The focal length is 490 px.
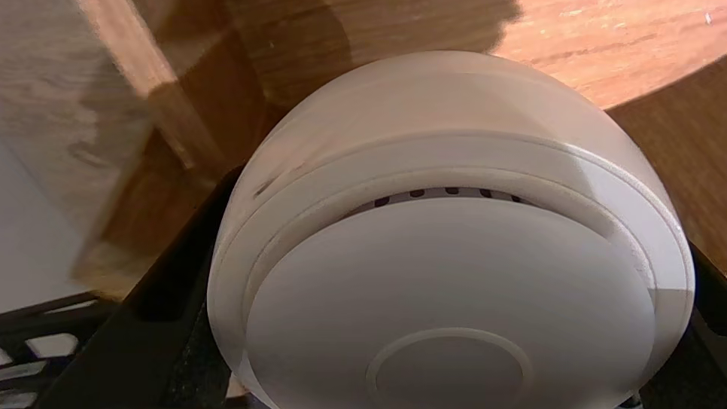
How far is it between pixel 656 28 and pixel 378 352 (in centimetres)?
19.9

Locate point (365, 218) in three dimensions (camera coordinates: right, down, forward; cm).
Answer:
(0.0, 0.2, 6.7)

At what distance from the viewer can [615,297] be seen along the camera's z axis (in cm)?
7.2

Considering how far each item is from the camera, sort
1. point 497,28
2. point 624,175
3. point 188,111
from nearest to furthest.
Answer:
point 624,175
point 188,111
point 497,28

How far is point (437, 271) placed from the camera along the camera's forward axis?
0.228ft

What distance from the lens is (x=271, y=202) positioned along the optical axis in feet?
0.235

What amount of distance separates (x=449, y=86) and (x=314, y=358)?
0.049 meters

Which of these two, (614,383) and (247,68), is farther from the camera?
(247,68)

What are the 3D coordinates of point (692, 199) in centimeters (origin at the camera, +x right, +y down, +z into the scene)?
(12.8, -0.2, 18.3)

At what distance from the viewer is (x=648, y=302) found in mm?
74

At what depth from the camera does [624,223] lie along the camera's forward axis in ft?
0.232

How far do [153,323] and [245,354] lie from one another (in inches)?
0.64

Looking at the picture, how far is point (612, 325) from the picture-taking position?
74mm

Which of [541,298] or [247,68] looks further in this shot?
[247,68]

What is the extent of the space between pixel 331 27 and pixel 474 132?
154 mm

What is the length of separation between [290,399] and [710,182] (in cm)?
18.0

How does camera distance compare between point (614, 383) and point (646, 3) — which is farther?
point (646, 3)

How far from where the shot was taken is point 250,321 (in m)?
0.080

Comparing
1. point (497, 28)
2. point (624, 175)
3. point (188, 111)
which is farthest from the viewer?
point (497, 28)

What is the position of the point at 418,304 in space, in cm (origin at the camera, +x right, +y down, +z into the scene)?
(0.8, 1.5, 7.3)

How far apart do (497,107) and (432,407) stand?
0.053 metres

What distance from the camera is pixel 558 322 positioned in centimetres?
7.3

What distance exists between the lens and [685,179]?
189 mm
